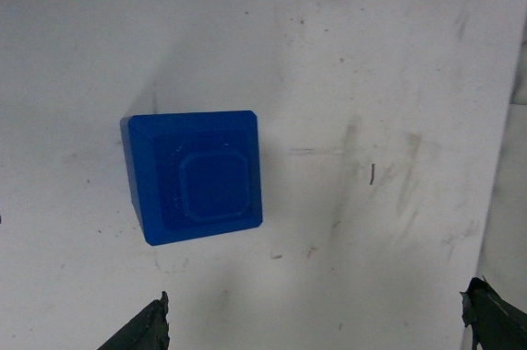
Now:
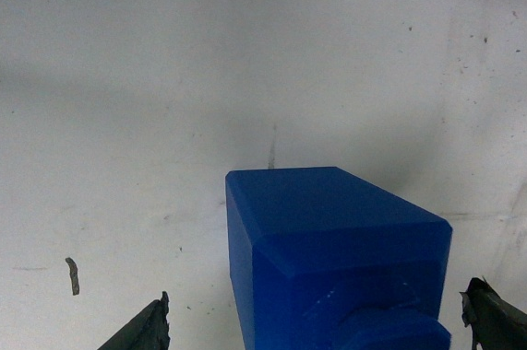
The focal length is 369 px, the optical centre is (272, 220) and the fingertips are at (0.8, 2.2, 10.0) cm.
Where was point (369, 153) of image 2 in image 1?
[230, 102]
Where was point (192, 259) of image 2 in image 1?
[99, 189]
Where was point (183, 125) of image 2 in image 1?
[80, 81]
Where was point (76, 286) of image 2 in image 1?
out of view
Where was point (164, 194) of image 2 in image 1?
[70, 136]
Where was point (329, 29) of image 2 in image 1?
[186, 12]
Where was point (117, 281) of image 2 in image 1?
[35, 211]
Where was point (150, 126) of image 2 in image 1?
[53, 81]
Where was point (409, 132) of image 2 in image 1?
[257, 87]
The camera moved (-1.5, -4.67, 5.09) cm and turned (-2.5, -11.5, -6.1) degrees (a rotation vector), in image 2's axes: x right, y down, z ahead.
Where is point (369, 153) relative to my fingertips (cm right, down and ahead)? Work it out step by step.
Match in image 1: (230, 102)
Lens distortion: small
Corrected for the turn = (230, 102) rotated by (2.5, 11.5, 6.1) degrees = (318, 84)
Parallax in y = 84 - 153 = -69 px
Pixels from centre = 84 - 220 = -136 px
Depth = (focal length × move down - pixels from centre × move ahead) / parallax = (369 × (-4.67) - (-136) × 5.09) / (-69) = (-1723.23 - (-692.24)) / (-69) = -1030.99 / (-69) = 14.9 cm
Right of the camera = (x - centre x) × depth / focal length = (369 - 272) × 14.9 / 369 = 3.9 cm
Down from the camera = (y - centre y) × depth / focal length = (153 - 220) × 14.9 / 369 = -2.7 cm
Offset = (right, down, depth) - fingertips = (3.9, -2.7, 14.9) - (0.8, 2.2, 10.0) = (3.1, -4.9, 4.9) cm
Between the fingers? no
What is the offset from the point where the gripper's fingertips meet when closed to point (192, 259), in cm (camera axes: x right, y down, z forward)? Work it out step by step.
Match in image 1: (99, 189)
Lens distortion: small
Corrected for the turn = (99, 189) rotated by (2.5, 11.5, 6.1) degrees = (187, 162)
Parallax in y = 162 - 259 = -97 px
Pixels from centre = 162 - 220 = -58 px
Depth = (focal length × move down - pixels from centre × move ahead) / parallax = (369 × (-4.67) - (-58) × 5.09) / (-97) = (-1723.23 - (-295.22)) / (-97) = -1428.01 / (-97) = 14.7 cm
Right of the camera = (x - centre x) × depth / focal length = (192 - 272) × 14.7 / 369 = -3.2 cm
Down from the camera = (y - centre y) × depth / focal length = (259 - 220) × 14.7 / 369 = 1.6 cm
Offset = (right, down, depth) - fingertips = (-3.2, 1.6, 14.7) - (0.8, 2.2, 10.0) = (-4.0, -0.6, 4.7) cm
Between the fingers? no
